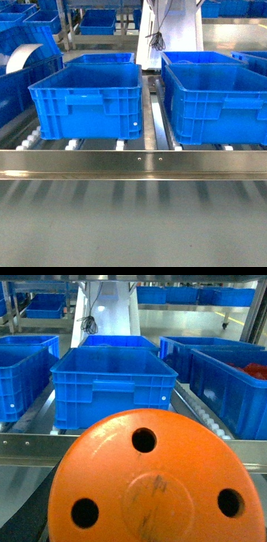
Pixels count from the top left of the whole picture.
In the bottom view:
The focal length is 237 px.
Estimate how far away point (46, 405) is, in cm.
83.7
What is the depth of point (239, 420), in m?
0.62
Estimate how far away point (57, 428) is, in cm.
64.7
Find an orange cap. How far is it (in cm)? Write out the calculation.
Location: (156, 485)
Endpoints: (55, 475), (249, 475)
Size in the image = 249 − 55 = 194 px
Real size ≈ 5.9 cm
Depth = focal length × real size / size in the image = 237 × 5.9 / 194 = 7.2 cm
